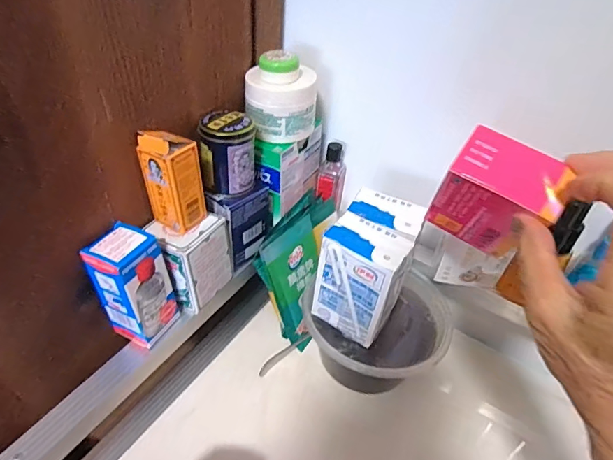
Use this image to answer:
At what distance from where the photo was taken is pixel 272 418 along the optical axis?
411 mm

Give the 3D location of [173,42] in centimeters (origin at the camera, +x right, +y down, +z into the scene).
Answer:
(-10.4, -14.5, 31.2)

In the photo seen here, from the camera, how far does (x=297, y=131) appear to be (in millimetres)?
403

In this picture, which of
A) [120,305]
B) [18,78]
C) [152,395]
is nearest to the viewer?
[18,78]

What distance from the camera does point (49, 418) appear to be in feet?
0.987

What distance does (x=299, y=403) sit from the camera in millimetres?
426

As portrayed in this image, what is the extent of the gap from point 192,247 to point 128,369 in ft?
0.373

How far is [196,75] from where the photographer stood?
0.344 metres

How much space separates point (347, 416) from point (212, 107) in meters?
0.327

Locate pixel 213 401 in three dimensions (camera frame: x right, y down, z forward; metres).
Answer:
(-0.095, 0.172, 0.416)

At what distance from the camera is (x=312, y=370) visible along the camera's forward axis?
0.453m

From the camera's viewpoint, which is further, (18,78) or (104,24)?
(104,24)

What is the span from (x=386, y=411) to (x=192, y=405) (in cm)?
19.4

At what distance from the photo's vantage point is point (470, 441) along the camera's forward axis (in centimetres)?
41.0

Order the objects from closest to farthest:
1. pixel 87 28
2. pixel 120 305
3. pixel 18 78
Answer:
pixel 18 78 < pixel 87 28 < pixel 120 305

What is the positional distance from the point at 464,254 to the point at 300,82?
22.8 centimetres

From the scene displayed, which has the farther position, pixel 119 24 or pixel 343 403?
pixel 343 403

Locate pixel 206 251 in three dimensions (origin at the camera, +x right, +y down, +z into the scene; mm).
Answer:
(-89, 19, 358)

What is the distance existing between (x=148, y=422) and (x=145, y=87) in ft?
1.011

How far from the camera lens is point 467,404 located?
0.435 metres

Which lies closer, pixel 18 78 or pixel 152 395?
pixel 18 78

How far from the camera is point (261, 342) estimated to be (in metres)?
0.470

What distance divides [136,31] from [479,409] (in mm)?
457
